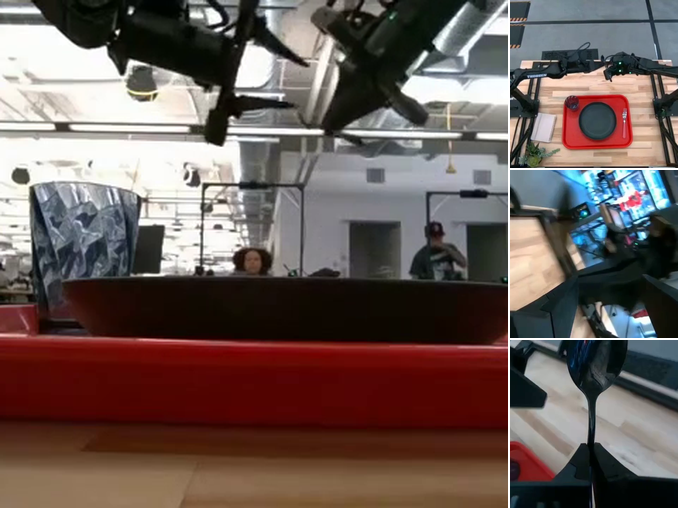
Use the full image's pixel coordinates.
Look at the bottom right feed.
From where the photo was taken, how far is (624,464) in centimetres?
33.1

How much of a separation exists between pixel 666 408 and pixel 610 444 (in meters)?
0.147

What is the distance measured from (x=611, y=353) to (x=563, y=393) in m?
0.358

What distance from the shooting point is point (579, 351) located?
3.73 inches

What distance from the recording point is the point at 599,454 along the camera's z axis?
3.35 inches

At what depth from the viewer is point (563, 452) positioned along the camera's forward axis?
14.47 inches

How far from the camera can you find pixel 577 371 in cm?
9.7

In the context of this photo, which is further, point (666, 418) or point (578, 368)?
point (666, 418)

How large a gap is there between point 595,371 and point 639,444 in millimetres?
271

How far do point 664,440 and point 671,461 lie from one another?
0.138 ft

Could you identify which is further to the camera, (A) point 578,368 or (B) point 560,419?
(B) point 560,419

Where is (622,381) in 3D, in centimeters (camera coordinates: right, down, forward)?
(6.9, -10.8, 39.5)

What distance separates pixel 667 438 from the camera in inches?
13.16

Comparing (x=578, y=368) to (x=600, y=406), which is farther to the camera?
(x=600, y=406)

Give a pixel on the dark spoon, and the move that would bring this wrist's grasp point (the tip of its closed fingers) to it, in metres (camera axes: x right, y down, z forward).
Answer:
(595, 368), offset (0.006, -0.055, -0.011)

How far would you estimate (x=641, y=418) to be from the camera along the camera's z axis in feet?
1.188

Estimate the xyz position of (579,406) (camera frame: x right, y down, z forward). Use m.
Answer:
(-0.040, -0.048, 0.410)

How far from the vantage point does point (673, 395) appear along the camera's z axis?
13.90 inches
